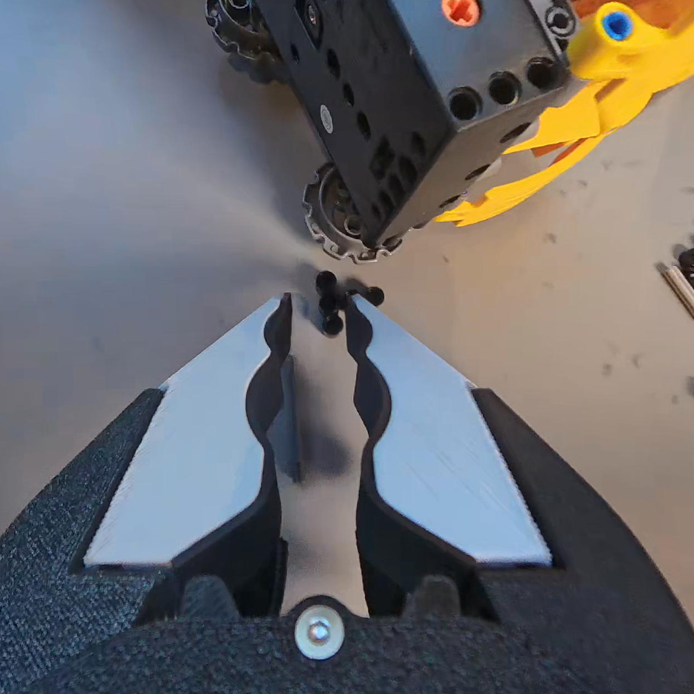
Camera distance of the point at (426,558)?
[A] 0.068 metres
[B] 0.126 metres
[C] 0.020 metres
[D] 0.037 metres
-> [A]
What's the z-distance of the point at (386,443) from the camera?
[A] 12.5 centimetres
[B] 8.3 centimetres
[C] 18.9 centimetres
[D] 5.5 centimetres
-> [B]
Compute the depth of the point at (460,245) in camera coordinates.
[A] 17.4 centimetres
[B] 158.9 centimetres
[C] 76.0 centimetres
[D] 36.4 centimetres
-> [A]
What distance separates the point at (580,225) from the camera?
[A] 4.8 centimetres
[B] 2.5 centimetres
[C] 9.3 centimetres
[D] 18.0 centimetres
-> [D]
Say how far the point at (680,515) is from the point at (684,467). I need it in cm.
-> 1.7 centimetres.
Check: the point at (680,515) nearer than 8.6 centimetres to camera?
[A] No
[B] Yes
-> [A]
